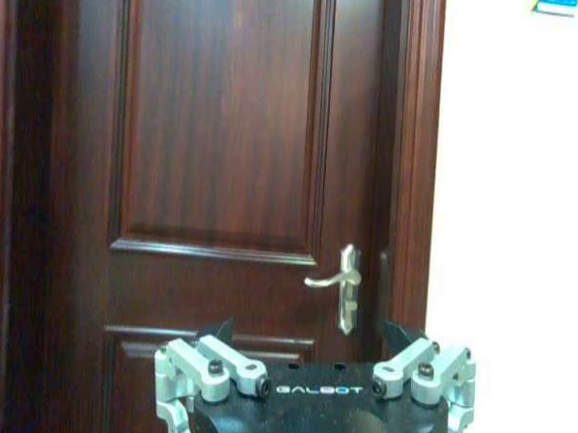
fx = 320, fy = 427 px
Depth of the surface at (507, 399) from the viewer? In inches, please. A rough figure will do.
around 24 inches
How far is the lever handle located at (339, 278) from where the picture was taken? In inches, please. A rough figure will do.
around 25 inches
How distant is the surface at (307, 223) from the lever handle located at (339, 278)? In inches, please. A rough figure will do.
around 5 inches
